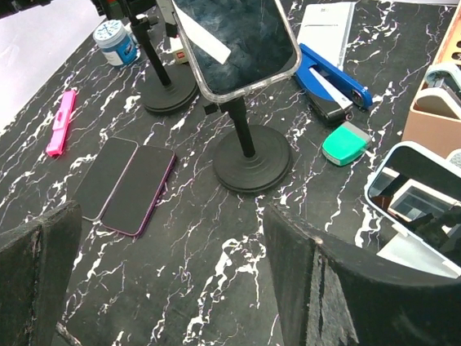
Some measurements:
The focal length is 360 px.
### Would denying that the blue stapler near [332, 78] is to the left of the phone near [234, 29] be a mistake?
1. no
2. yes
1.

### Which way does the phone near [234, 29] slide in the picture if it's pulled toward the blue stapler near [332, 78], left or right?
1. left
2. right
2.

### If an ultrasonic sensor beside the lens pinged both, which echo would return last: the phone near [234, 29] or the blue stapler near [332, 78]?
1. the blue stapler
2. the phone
1.

